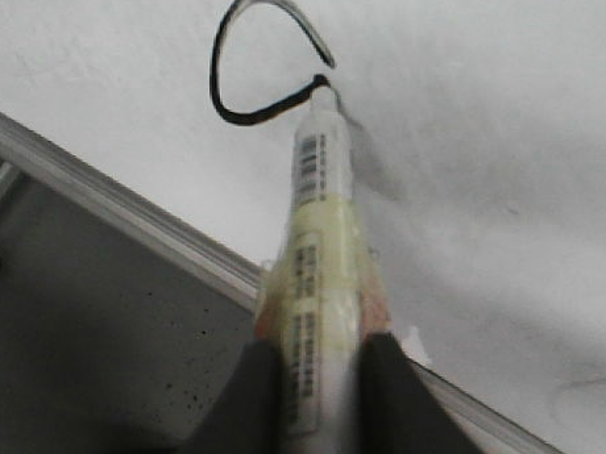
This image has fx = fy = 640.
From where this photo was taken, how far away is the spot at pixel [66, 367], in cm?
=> 113.2 centimetres.
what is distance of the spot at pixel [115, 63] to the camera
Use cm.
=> 21.6 centimetres.
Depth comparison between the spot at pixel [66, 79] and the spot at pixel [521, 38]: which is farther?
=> The spot at pixel [66, 79].
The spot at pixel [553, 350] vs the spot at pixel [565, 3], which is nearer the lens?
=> The spot at pixel [565, 3].
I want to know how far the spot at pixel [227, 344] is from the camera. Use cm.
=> 109.3 centimetres.
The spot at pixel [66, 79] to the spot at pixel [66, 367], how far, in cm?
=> 99.9 centimetres.
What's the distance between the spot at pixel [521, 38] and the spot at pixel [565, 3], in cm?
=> 1.2 centimetres.
